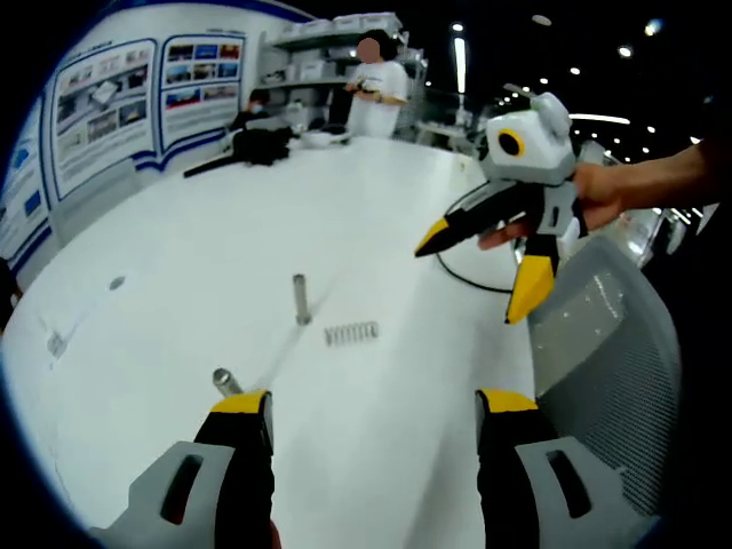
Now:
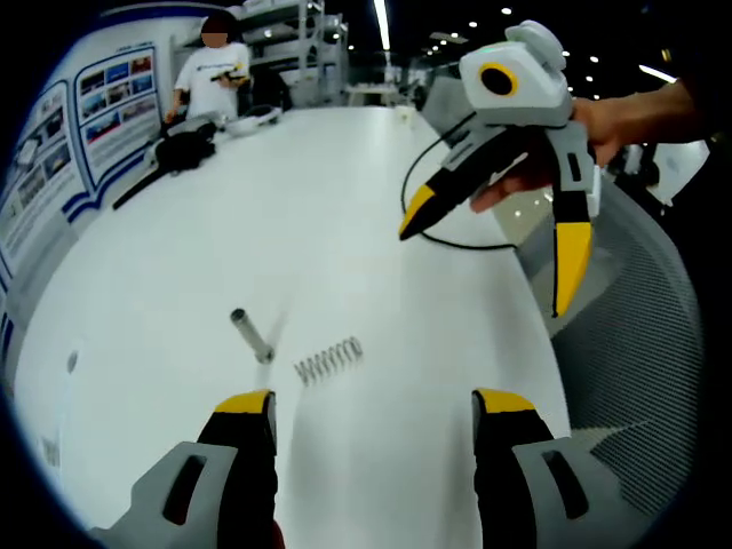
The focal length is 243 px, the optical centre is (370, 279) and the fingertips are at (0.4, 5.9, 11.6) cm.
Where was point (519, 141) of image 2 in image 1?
[526, 196]
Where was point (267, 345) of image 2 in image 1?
[307, 312]
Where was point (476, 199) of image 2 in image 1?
[484, 238]
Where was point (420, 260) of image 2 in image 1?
[436, 284]
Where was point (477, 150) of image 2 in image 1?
[489, 198]
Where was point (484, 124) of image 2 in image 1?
[499, 177]
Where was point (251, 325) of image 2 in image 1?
[304, 289]
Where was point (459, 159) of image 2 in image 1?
[474, 203]
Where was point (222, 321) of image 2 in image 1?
[273, 288]
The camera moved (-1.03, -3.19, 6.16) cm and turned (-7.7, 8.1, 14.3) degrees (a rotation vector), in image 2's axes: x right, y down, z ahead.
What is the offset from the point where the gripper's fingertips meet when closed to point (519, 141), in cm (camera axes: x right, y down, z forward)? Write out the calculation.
Same point in image 1: (526, 196)
Lens distortion: too large to triangulate
Estimated depth ≈ 13.6 cm
Right of the camera ≈ 11.4 cm
Down from the camera ≈ -10.5 cm
Offset = (right, down, depth) − fingertips = (11.4, -10.5, 13.6) − (0.4, 5.9, 11.6) = (11.0, -16.4, 2.0) cm
If I closed now, would that point be between the fingertips? no
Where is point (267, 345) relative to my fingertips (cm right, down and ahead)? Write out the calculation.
Same point in image 1: (307, 312)
Lens distortion: too large to triangulate
Estimated depth ≈ 17.2 cm
Right of the camera ≈ -8.0 cm
Down from the camera ≈ 5.2 cm
Offset = (right, down, depth) − fingertips = (-8.0, 5.2, 17.2) − (0.4, 5.9, 11.6) = (-8.4, -0.7, 5.6) cm
If I closed now, would that point be between the fingertips? no
